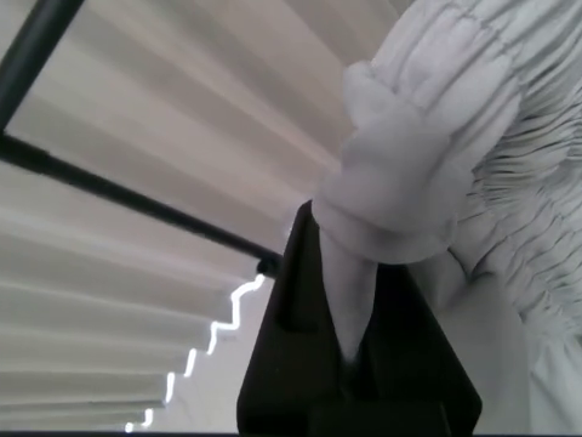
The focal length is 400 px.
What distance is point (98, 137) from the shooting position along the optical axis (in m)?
0.962

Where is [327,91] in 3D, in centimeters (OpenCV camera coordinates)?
(12.0, -40.9, 127.3)

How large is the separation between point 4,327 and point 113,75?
75.1 centimetres

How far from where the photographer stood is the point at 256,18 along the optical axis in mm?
1022

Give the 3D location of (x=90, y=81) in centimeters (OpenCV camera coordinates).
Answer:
(-44.8, -30.5, 88.8)

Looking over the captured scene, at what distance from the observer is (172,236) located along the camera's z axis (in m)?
1.249

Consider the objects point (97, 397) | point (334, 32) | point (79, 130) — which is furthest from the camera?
point (97, 397)

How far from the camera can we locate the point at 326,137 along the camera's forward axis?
136.7 centimetres

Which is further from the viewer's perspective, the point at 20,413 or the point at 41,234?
the point at 20,413

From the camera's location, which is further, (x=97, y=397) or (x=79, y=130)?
(x=97, y=397)

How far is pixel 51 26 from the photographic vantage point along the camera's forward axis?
12.36 inches

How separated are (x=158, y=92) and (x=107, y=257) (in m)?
0.505

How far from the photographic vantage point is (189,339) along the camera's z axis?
1580 millimetres

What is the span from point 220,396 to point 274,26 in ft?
4.311

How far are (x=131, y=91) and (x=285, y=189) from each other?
2.042 feet

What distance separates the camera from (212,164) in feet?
3.936

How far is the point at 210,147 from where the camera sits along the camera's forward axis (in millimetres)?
1160

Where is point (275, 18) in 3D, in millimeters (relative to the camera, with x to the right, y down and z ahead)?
(-40, -533, 1053)

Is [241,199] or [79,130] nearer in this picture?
[79,130]

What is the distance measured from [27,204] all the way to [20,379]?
63.7 centimetres

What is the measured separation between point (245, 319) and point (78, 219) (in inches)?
30.29

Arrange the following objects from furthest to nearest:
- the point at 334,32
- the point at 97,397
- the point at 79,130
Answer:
the point at 97,397
the point at 334,32
the point at 79,130

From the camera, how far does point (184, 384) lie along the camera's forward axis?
166.4cm
